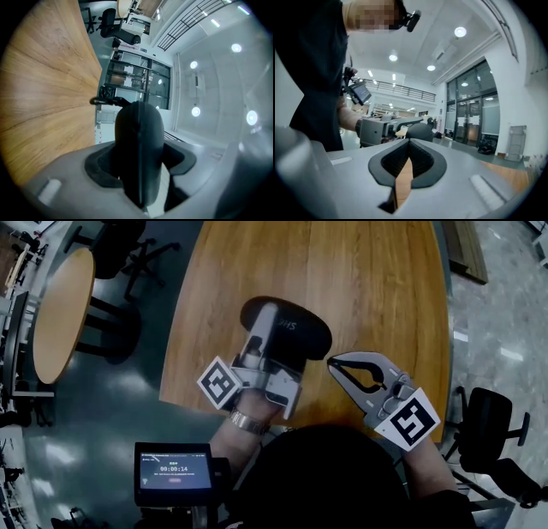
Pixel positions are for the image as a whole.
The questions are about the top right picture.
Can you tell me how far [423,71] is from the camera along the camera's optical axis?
14.589 feet

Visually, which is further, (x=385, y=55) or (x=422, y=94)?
(x=422, y=94)

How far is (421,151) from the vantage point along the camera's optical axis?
7.2 cm

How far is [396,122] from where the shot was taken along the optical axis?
0.19 meters

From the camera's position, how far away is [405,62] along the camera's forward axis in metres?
3.92

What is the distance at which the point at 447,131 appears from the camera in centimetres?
374.9

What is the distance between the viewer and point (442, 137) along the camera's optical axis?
361.2 centimetres

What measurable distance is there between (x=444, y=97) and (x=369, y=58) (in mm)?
5897

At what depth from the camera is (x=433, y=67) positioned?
12.832 ft

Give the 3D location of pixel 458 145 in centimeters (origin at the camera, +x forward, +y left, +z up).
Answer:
(236.0, -227.9, -180.0)

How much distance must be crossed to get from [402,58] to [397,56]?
313 millimetres

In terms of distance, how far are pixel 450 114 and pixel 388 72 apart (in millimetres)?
5315

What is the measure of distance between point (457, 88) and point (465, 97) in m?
0.86

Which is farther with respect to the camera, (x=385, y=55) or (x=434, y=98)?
(x=434, y=98)

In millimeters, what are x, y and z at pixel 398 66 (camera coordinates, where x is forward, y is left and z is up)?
(4207, 865, 2984)

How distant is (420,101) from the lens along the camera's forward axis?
4816 millimetres

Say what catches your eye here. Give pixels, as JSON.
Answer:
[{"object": "case", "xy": [420, 131]}]

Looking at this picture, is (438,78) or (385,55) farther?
(438,78)
